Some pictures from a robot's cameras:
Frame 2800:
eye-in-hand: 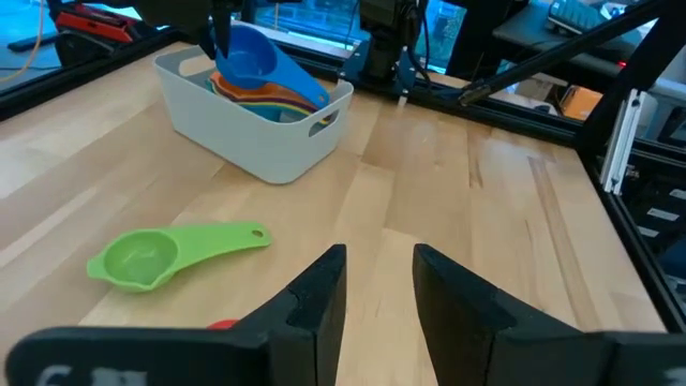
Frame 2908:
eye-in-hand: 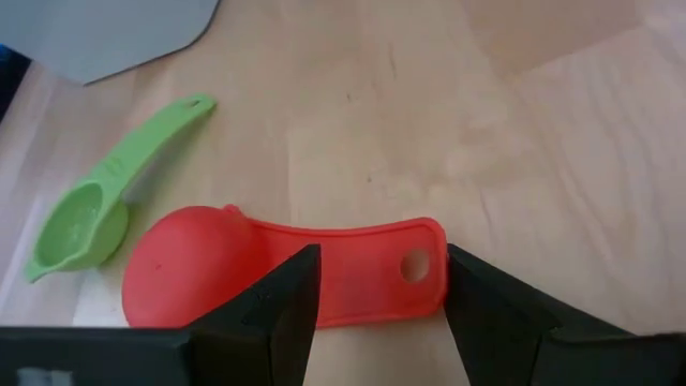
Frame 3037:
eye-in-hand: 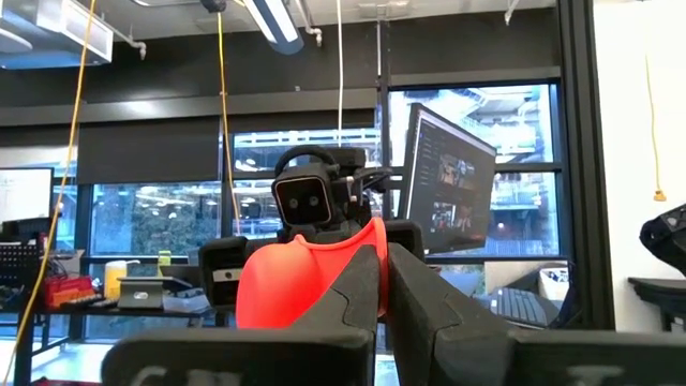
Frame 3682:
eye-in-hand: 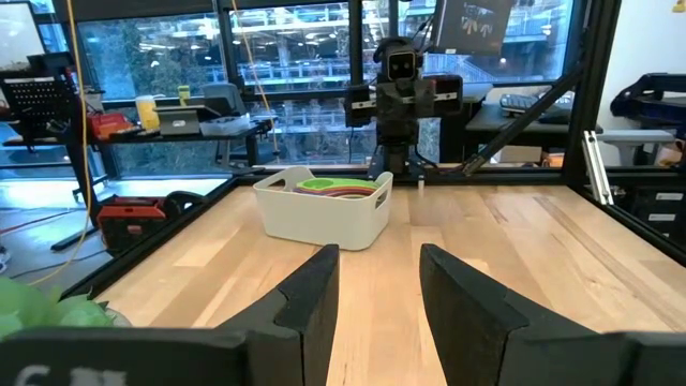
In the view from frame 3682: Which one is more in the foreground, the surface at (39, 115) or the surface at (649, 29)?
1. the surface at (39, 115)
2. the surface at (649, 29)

1

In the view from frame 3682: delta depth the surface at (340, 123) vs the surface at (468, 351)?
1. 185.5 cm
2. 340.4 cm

2

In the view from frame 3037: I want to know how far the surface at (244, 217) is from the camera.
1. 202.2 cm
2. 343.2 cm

2

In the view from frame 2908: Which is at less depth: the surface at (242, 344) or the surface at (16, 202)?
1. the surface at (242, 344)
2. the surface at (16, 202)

1

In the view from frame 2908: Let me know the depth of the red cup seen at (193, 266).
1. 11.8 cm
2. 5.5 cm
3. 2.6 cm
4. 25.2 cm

1

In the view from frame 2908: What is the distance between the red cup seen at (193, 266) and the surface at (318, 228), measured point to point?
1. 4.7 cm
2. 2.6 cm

1

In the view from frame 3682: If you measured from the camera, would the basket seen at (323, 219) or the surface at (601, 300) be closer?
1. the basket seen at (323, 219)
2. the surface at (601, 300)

2

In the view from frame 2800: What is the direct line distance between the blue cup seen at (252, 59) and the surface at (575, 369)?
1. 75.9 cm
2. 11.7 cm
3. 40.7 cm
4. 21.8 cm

3

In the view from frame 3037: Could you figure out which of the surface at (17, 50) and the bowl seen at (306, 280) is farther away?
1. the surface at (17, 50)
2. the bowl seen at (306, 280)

1

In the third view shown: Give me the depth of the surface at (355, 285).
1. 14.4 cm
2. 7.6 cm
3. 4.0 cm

2

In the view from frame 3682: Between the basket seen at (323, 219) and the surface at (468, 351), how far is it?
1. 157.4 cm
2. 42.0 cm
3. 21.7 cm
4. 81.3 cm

2

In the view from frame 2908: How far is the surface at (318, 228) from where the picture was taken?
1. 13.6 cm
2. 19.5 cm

1

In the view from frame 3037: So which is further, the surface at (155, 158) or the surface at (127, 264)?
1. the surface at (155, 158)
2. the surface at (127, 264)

1

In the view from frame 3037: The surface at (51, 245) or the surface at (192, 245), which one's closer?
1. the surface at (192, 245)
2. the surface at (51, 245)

2

